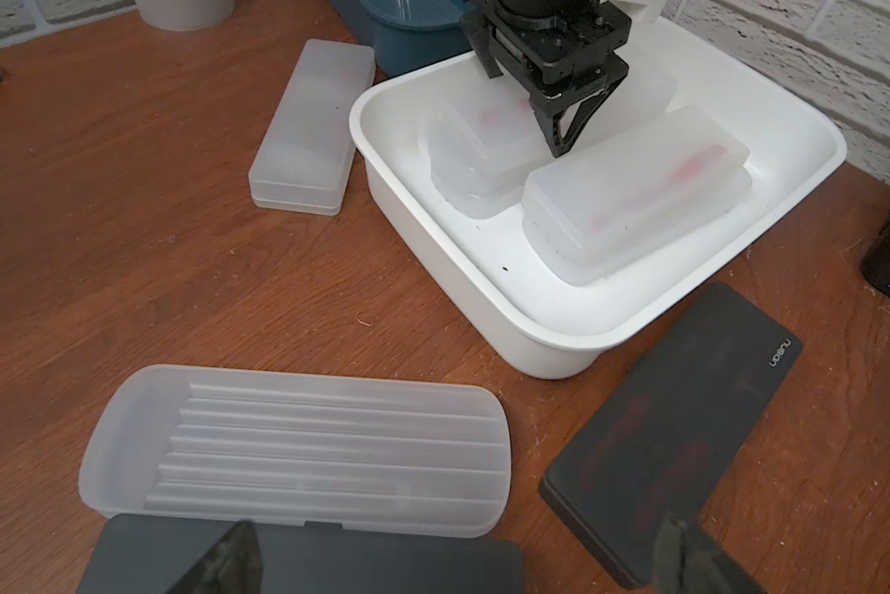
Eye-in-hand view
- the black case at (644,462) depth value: 11 in
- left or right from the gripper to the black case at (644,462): right
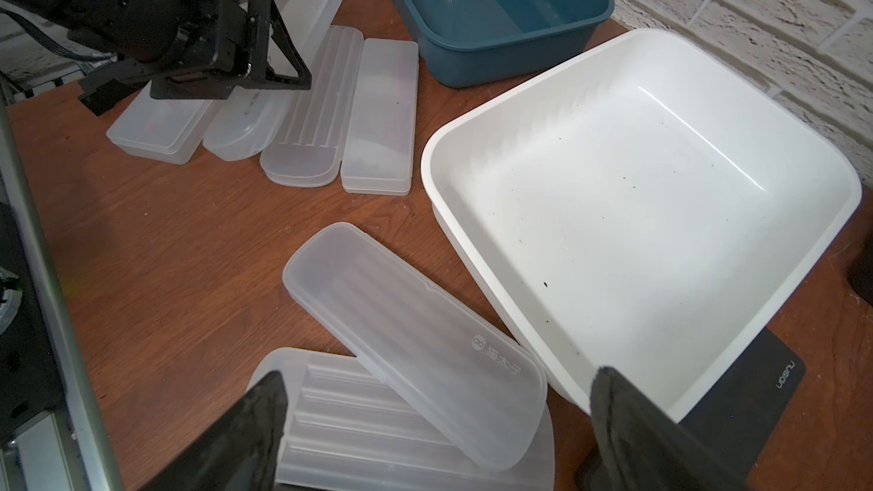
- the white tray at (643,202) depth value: 13 in
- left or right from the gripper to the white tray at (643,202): right
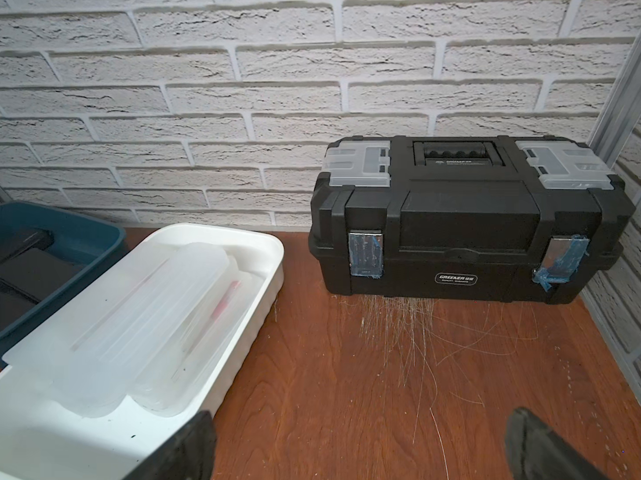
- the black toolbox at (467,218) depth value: 14 in
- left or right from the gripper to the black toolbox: right
